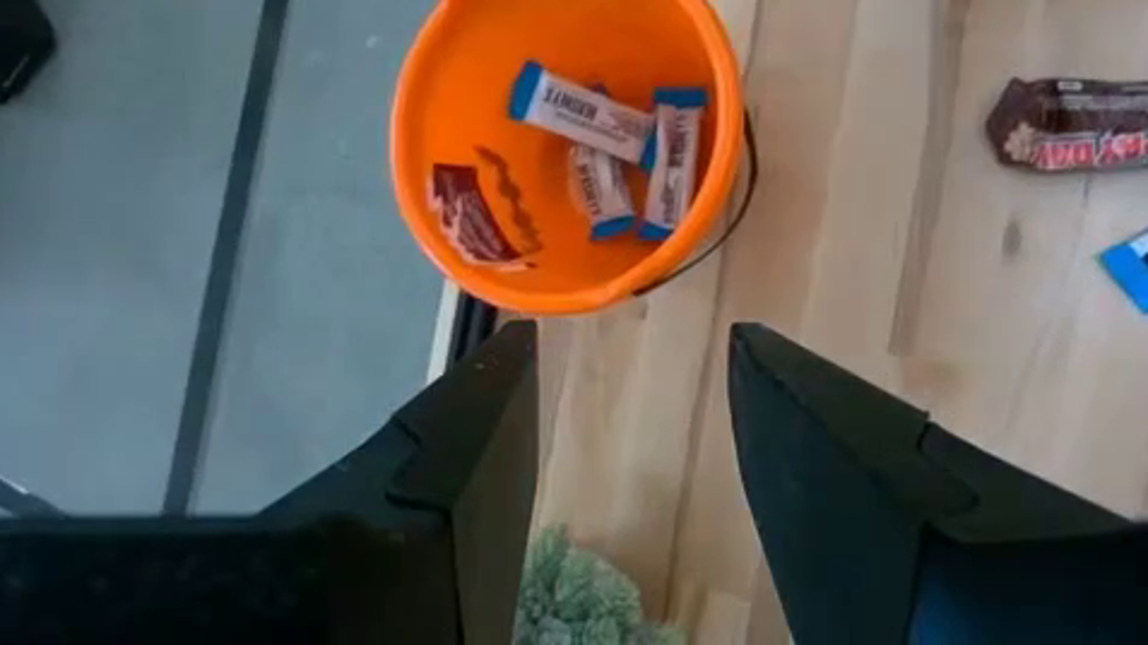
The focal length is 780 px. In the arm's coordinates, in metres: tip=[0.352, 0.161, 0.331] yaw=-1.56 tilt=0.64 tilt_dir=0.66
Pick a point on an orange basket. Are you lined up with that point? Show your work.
Orange basket: pixel (583, 6)
Where the gripper would land, going straight down: (851, 339)
Offset right in the picture ≈ -0.109 m
Offset up in the picture ≈ 0.165 m
Picture right, in the arm's axes = (cos(yaw), sin(yaw)) = (cos(-1.56), sin(-1.56)) = (0.011, -1.000)
Picture up, in the arm's axes = (-sin(yaw), cos(yaw)) = (1.000, 0.011)
Move = offset right * picture right + offset up * picture up = -0.109 * (0.011, -1.000) + 0.165 * (1.000, 0.011) = (0.164, 0.111) m
Target = tip + move = (0.352, 0.161) + (0.164, 0.111) = (0.516, 0.272) m
Distance to move = sqrt(0.164^2 + 0.111^2) = 0.198 m
Lined up (within 0.02 m)? 0.198 >= 0.02, so no
